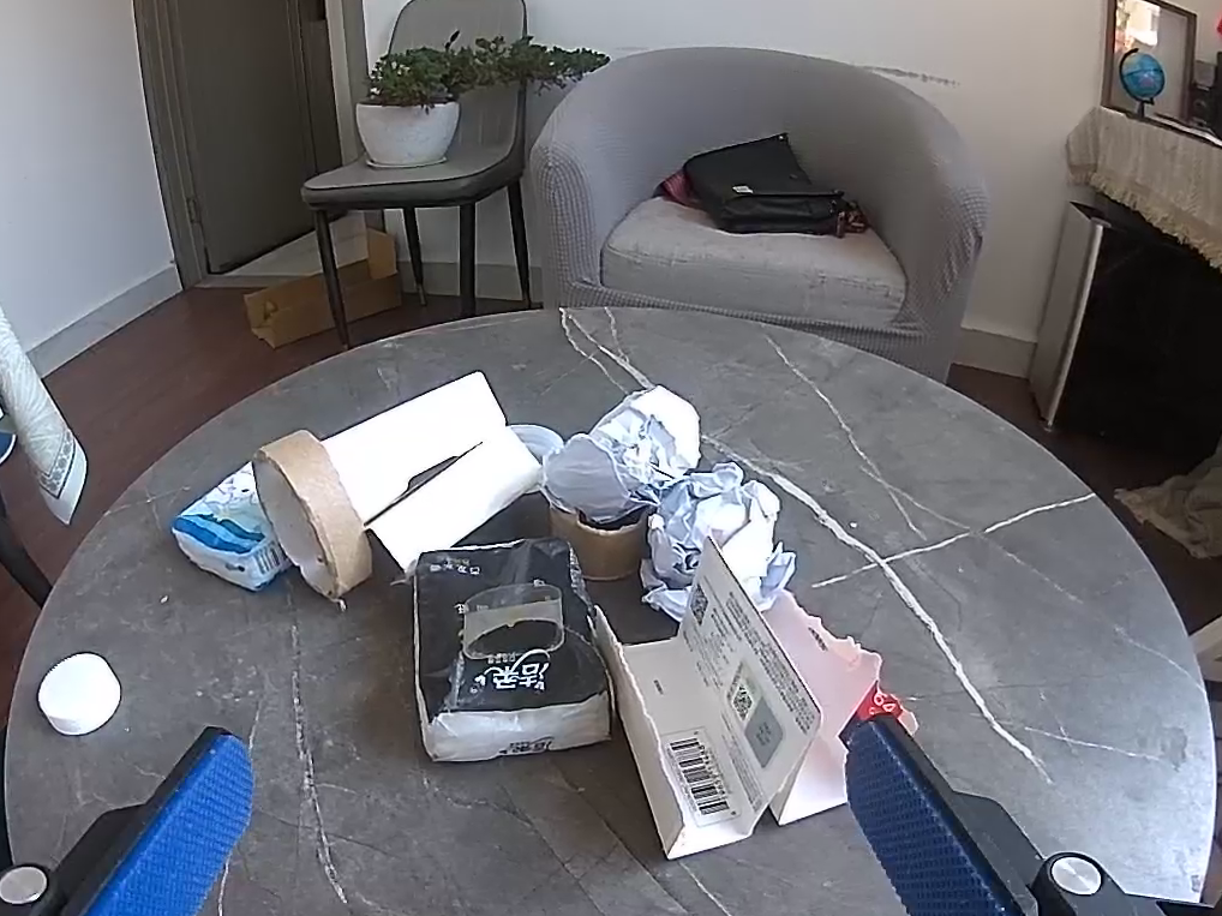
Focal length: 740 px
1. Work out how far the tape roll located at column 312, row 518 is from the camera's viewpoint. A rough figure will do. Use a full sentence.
The estimated depth of the tape roll located at column 312, row 518 from the camera is 23cm.
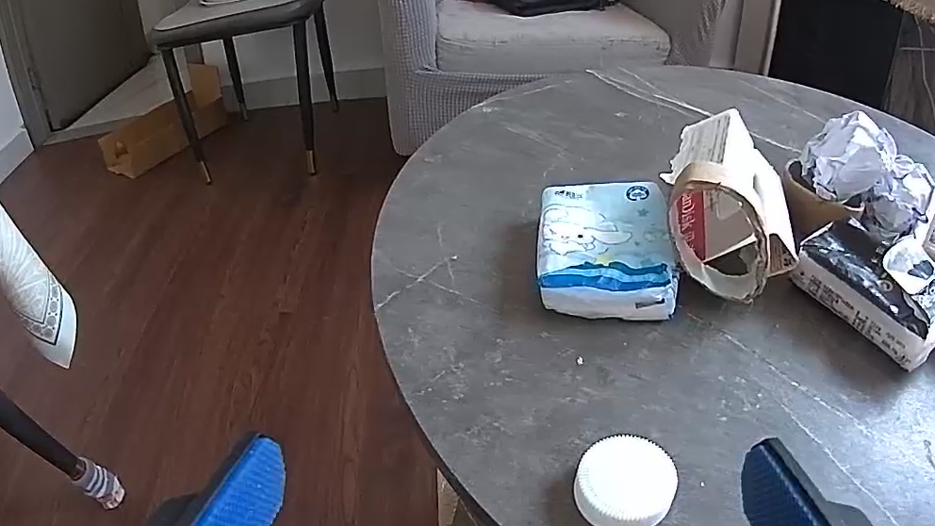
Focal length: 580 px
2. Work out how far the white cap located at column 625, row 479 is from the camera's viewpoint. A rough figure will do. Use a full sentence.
The estimated depth of the white cap located at column 625, row 479 from the camera is 16cm.
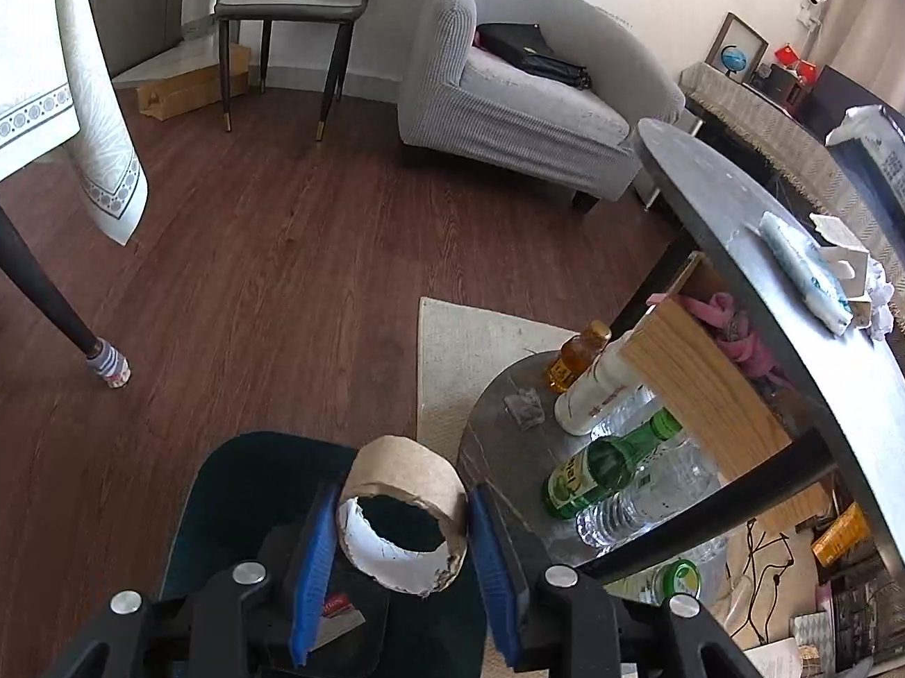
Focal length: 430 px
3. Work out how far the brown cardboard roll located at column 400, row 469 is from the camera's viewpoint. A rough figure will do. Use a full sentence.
The estimated depth of the brown cardboard roll located at column 400, row 469 from the camera is 11cm.
